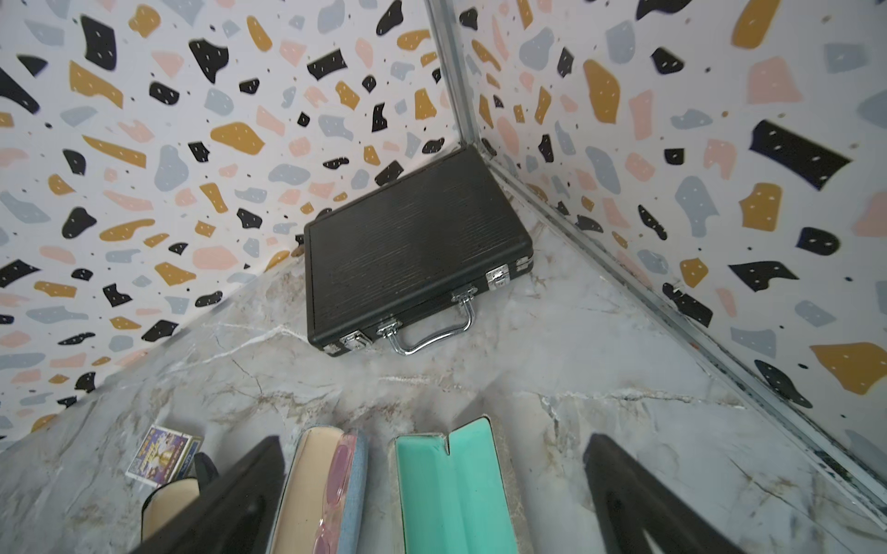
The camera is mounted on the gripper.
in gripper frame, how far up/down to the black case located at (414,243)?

5.9 cm down

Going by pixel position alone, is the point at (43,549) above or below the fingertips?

below

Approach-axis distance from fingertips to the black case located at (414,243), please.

32.1 cm

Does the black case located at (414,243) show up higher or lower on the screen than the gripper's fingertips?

higher

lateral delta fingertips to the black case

3.3 cm left

